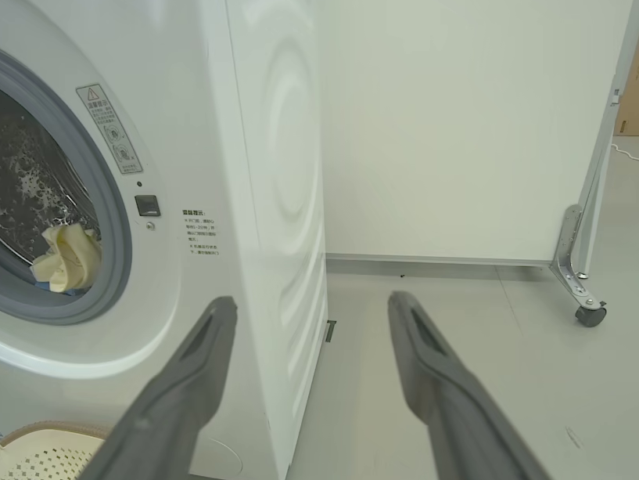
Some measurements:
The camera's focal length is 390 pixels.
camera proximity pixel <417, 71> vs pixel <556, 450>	Pixel <556, 450>
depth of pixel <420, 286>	41.7 in
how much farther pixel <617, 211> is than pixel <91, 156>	42.4 in
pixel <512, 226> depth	39.0 in
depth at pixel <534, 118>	34.3 in
